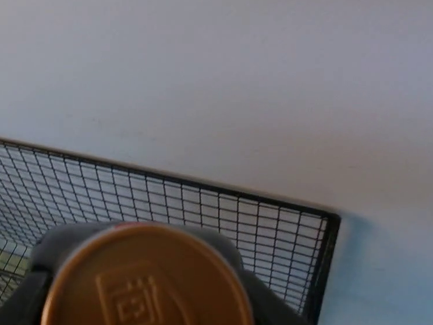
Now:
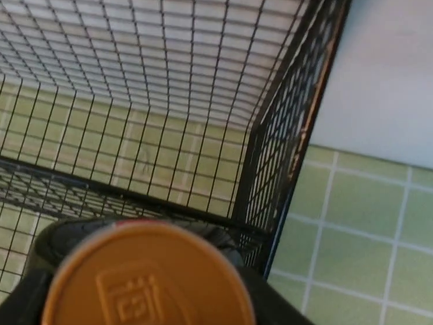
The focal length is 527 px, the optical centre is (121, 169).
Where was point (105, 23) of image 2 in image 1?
hidden
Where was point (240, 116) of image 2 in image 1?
hidden
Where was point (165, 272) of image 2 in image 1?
moved
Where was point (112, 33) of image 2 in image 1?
hidden
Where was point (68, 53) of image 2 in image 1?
hidden
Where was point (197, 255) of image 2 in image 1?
moved
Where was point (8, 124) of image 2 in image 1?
hidden
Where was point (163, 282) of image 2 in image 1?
moved
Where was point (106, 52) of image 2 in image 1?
hidden
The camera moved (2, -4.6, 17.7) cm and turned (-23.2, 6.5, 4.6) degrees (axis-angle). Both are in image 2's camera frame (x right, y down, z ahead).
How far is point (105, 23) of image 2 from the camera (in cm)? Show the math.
Same point in image 1: hidden, so can't triangulate
Depth: about 28.0 cm
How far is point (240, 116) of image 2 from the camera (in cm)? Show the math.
Same point in image 1: hidden, so can't triangulate
Depth: about 34.9 cm
